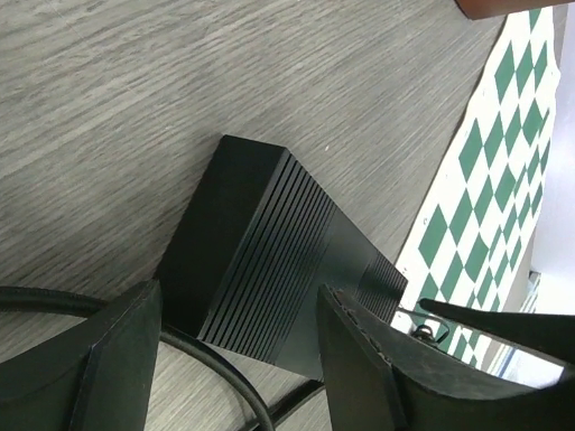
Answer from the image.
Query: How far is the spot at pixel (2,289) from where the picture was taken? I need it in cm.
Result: approximately 11.5 cm
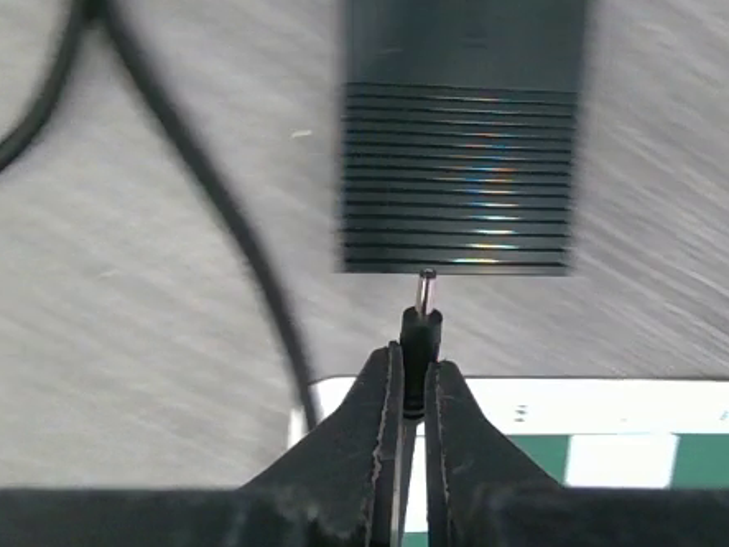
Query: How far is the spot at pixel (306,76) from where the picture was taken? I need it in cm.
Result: approximately 20.9 cm
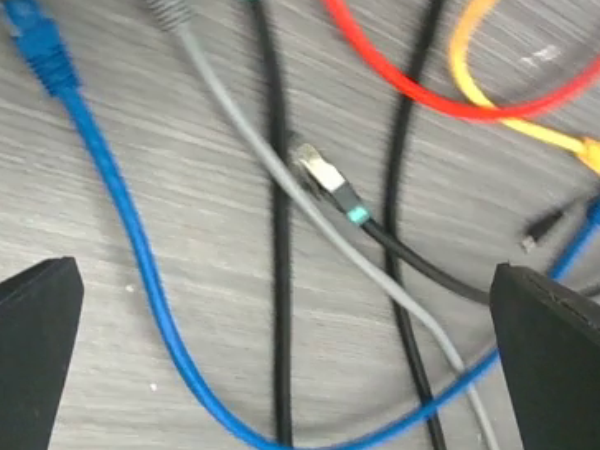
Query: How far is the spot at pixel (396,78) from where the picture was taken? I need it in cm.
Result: approximately 28.6 cm
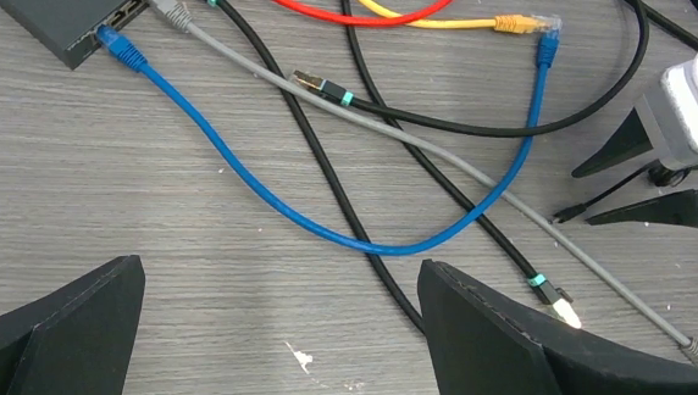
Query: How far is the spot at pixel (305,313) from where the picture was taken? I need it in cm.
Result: approximately 32.4 cm
